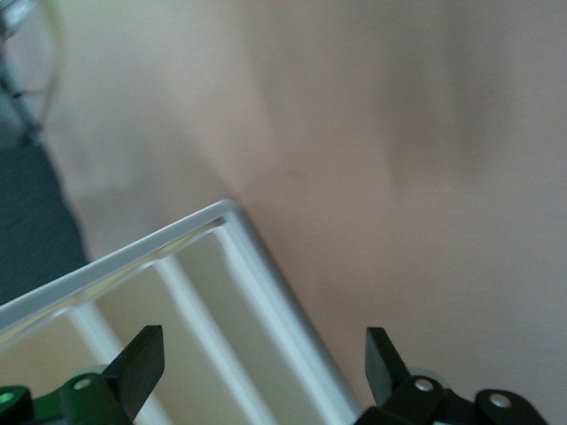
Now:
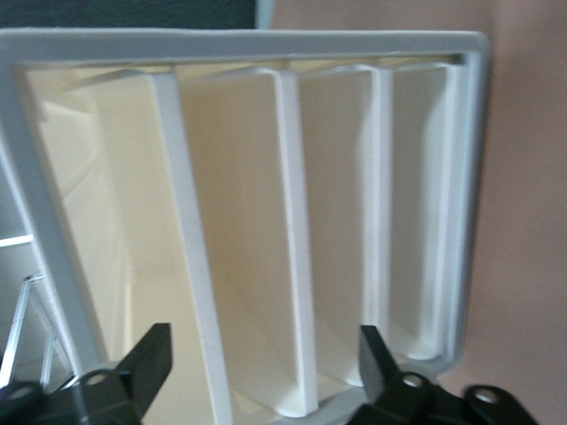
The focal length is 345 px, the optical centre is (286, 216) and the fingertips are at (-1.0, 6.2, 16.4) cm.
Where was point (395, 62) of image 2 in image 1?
[175, 245]
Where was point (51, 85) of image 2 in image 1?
out of view
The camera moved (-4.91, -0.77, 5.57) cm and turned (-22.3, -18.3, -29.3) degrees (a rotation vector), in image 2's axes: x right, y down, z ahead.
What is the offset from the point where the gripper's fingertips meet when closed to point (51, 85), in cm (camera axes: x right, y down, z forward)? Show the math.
Match in image 1: out of view, so can't triangulate
Depth by eye ≈ 16.5 cm
Right of the camera ≈ -11.4 cm
Down from the camera ≈ -6.4 cm
From the fingertips = (right, down, depth) − fingertips = (-11.4, -6.4, 16.5) − (-1.0, 6.2, 16.4) = (-10.4, -12.6, 0.1) cm
Between the fingers? no
